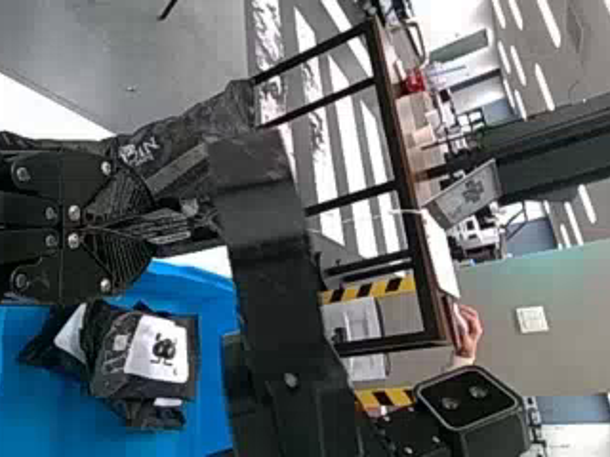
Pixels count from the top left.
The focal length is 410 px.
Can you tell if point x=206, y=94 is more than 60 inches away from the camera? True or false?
true

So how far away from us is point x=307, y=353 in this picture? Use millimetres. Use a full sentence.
Looking through the camera, point x=307, y=353 is about 139 millimetres away.

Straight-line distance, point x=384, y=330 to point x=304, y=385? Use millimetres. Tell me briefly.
Straight-line distance, point x=384, y=330 to point x=304, y=385: 2377 millimetres.

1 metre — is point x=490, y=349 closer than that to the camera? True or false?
false

